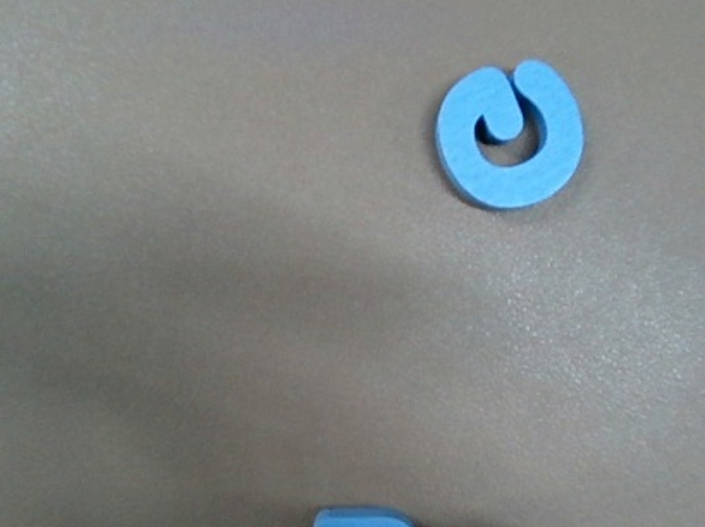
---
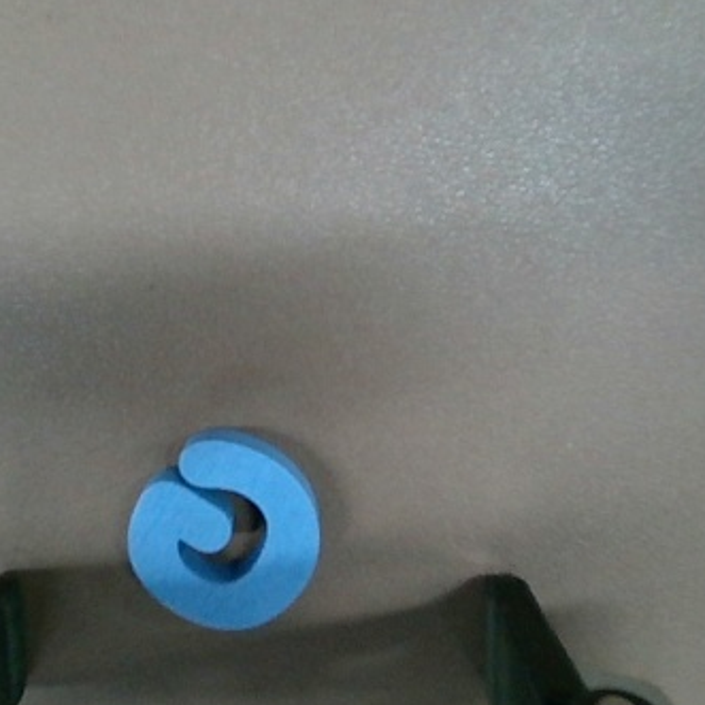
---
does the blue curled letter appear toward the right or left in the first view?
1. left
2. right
2
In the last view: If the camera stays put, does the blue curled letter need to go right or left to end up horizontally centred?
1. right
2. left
1
